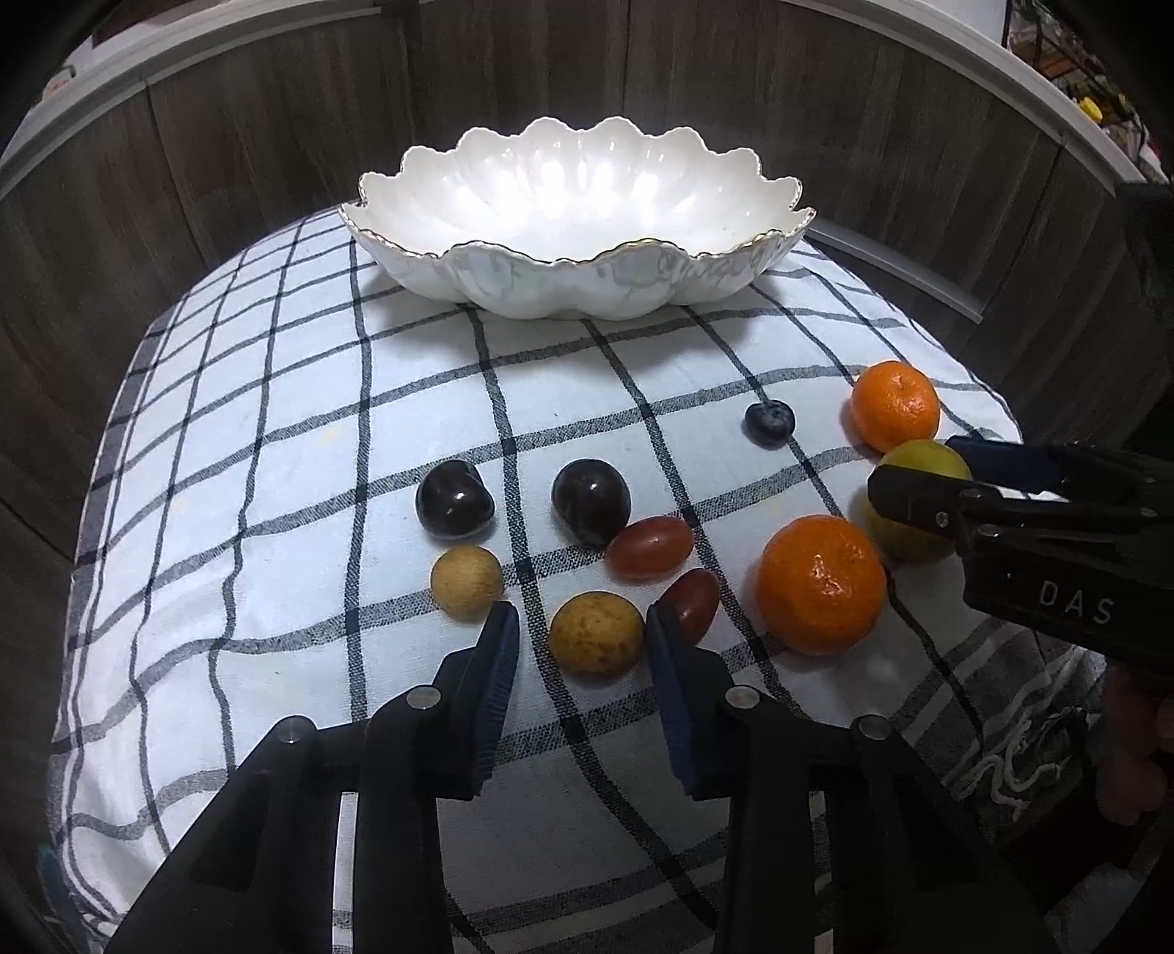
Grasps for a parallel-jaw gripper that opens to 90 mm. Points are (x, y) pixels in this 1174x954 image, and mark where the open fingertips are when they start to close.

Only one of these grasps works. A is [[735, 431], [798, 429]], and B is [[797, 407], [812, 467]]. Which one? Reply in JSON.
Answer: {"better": "A", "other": "slips"}

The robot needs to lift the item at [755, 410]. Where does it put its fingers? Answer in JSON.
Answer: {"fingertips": [[754, 398], [781, 465]]}

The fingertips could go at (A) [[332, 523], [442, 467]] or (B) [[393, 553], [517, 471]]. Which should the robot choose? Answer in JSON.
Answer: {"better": "B", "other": "slips"}

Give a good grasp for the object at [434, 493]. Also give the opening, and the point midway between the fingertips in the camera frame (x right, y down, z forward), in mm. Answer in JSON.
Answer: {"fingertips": [[395, 539], [519, 489]], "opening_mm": 48, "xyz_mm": [-44, 6, 154]}

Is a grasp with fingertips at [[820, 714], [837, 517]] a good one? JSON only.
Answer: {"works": true}

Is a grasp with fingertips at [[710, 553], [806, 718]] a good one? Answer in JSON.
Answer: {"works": false, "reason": "slips"}

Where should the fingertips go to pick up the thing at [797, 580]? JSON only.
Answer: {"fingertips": [[745, 525], [862, 674]]}

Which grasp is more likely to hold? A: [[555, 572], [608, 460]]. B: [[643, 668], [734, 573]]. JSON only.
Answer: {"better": "A", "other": "blocked"}

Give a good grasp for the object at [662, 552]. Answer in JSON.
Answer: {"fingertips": [[537, 546], [638, 477]]}

